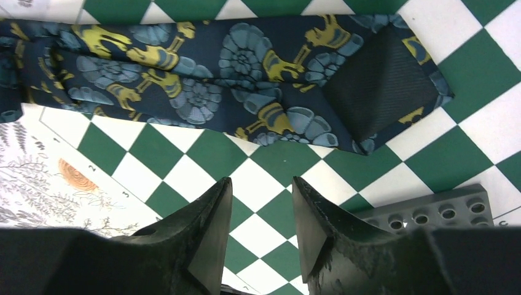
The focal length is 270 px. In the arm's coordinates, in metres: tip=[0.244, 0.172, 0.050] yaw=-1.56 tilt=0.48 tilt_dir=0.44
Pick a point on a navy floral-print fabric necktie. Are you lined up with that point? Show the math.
Navy floral-print fabric necktie: at (321, 80)
Spot straight below the gripper: (275, 149)
Gap right in the picture ~ 0.028 m
Gap up in the picture ~ 0.052 m
Picture right, in the arm's axes = (cos(yaw), sin(yaw)) = (cos(-1.56), sin(-1.56)) = (0.011, -1.000)
Picture up, in the arm's axes = (-sin(yaw), cos(yaw)) = (1.000, 0.011)
Move = gap right * picture right + gap up * picture up = 0.028 * (0.011, -1.000) + 0.052 * (1.000, 0.011) = (0.052, -0.027) m
Target = tip + move = (0.244, 0.172) + (0.052, -0.027) = (0.296, 0.145) m
Length of the move = sqrt(0.052**2 + (-0.027)**2) = 0.059 m
Lined up (within 0.02 m)? 0.059 >= 0.02, so no
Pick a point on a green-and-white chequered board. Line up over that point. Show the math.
Green-and-white chequered board: at (456, 150)
Spot straight below the gripper: (275, 149)
Gap right in the picture ~ 0.114 m
Gap up in the picture ~ 0.010 m
Picture right, in the arm's axes = (cos(yaw), sin(yaw)) = (cos(-1.56), sin(-1.56)) = (0.011, -1.000)
Picture up, in the arm's axes = (-sin(yaw), cos(yaw)) = (1.000, 0.011)
Move = gap right * picture right + gap up * picture up = 0.114 * (0.011, -1.000) + 0.010 * (1.000, 0.011) = (0.011, -0.114) m
Target = tip + move = (0.244, 0.172) + (0.011, -0.114) = (0.255, 0.058) m
Length of the move = sqrt(0.011**2 + (-0.114)**2) = 0.115 m
Lined up already (within 0.02 m)? 0.115 >= 0.02, so no
